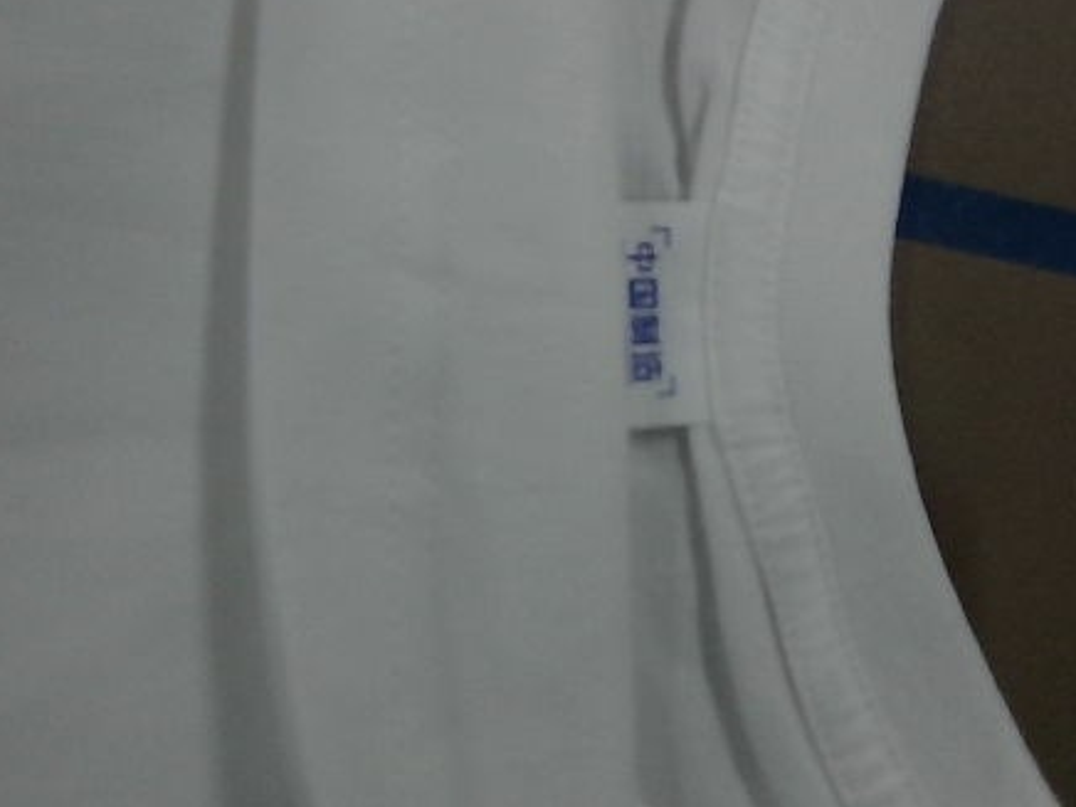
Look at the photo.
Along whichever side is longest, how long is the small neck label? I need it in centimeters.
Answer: ~2.9 cm
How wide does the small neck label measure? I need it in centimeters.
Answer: ~1.0 cm
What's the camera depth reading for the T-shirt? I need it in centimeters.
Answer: ~14.1 cm
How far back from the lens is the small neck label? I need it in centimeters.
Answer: ~15.2 cm
